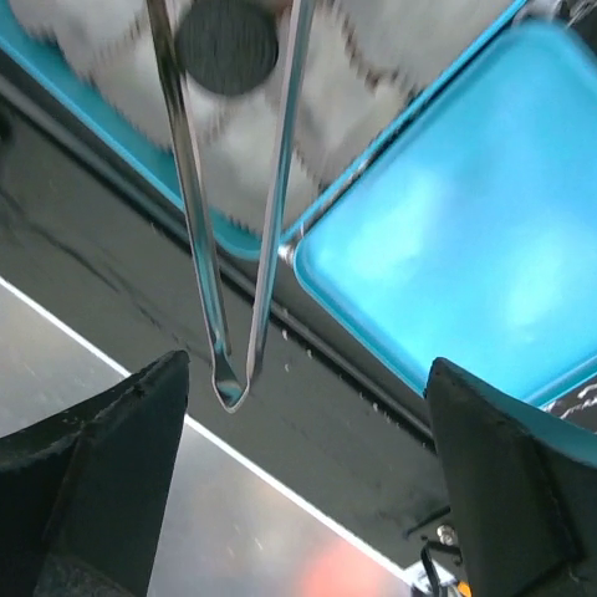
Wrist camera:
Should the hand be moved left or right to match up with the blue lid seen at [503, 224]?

The blue lid seen at [503, 224] lies to the gripper's right.

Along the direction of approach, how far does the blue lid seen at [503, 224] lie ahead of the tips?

The remaining forward travel before the fingers are even with the blue lid seen at [503, 224] is 12.8 centimeters.

